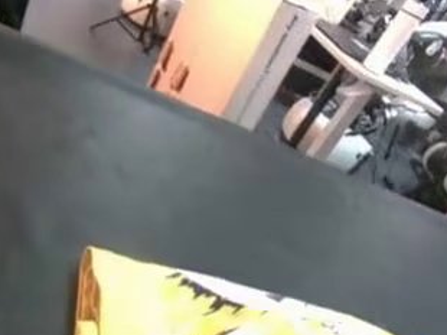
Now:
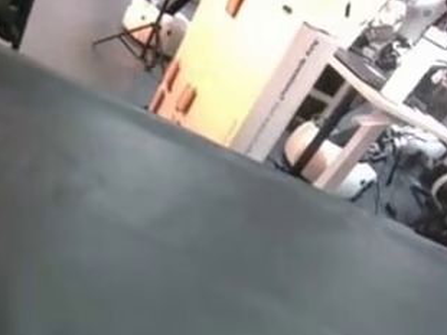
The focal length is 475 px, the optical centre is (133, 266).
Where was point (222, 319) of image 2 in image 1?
[186, 233]
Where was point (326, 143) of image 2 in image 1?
[320, 117]
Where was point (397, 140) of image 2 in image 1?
[387, 112]
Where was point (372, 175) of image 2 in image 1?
[367, 148]
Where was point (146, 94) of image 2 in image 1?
[144, 74]
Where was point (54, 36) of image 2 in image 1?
[52, 21]
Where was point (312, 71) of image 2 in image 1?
[294, 44]
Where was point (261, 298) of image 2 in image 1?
[220, 221]
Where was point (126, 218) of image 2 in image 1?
[111, 161]
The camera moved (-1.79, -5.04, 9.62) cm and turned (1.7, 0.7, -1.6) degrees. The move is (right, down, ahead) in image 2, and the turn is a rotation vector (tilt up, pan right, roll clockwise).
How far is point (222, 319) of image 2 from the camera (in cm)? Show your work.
Match in image 1: (186, 233)
Lens distortion: small
With the camera's turn undone = (186, 233) rotated by (-1.7, -0.7, 1.6) degrees = (181, 249)
Disparity in y = 249 - 319 = -70 px
Pixels from centre = 249 - 266 = -17 px
Depth = (focal length · move down - pixels from centre · move ahead) / disparity = (475 · (-5.04) - (-17) · 9.62) / (-70) = (-2394 - (-163.54)) / (-70) = -2230.46 / (-70) = 31.9 cm
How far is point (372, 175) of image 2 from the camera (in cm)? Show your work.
Match in image 1: (367, 148)
Lens distortion: small
With the camera's turn undone = (367, 148) rotated by (-1.7, -0.7, 1.6) degrees = (361, 170)
Disparity in x = 361 - 372 = -11 px
Pixels from centre = 361 - 133 = 228 px
Depth = (focal length · move right - pixels from centre · move ahead) / disparity = (475 · (-1.79) - 228 · 9.62) / (-11) = (-850.25 - 2193.36) / (-11) = -3043.61 / (-11) = 276.7 cm
